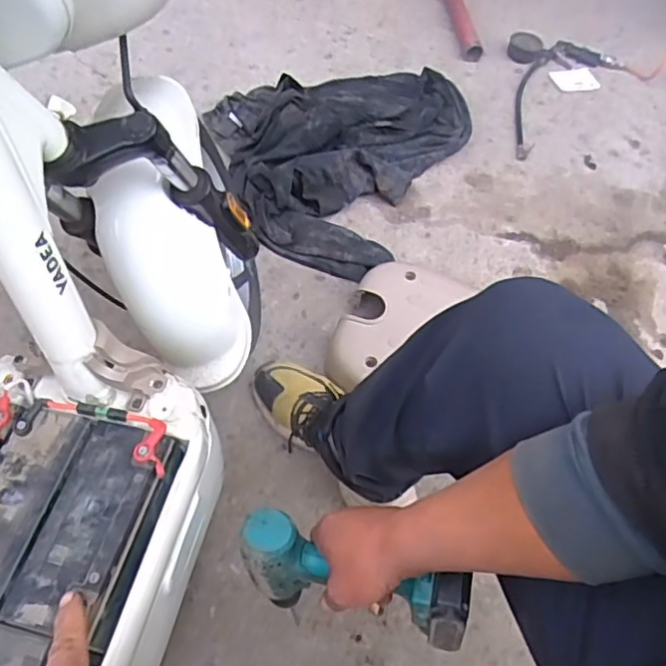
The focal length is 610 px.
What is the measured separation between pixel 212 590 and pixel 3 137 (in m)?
0.565

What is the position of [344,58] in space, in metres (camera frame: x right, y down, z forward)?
(0.027, -0.642, 1.431)

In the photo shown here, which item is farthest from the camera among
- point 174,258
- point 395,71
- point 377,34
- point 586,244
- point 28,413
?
point 377,34

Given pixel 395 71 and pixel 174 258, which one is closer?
pixel 174 258

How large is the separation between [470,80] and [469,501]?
1.202 meters

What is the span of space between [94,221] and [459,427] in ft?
1.474

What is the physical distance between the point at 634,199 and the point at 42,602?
115.9cm

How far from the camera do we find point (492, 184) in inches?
46.23

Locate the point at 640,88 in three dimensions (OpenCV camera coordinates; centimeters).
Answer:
(68.1, -54.2, 135.6)

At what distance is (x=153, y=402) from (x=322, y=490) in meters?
0.329

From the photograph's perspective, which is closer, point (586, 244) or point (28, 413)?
point (28, 413)

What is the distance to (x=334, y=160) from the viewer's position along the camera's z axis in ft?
3.581

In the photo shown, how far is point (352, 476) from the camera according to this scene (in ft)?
2.307

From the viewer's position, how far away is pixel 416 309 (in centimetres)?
91.6

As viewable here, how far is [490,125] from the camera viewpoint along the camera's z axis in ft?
4.204

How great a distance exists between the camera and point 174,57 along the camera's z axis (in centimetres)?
141.5

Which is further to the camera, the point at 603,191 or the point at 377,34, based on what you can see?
the point at 377,34

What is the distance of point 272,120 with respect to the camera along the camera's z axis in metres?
1.168

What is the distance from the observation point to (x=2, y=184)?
448mm

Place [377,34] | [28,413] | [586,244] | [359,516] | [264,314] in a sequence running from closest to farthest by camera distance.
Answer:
1. [359,516]
2. [28,413]
3. [264,314]
4. [586,244]
5. [377,34]

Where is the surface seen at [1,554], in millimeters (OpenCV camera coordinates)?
(-270, 181, 499)

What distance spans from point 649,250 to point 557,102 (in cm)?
41.9

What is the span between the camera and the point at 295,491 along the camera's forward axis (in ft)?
2.717
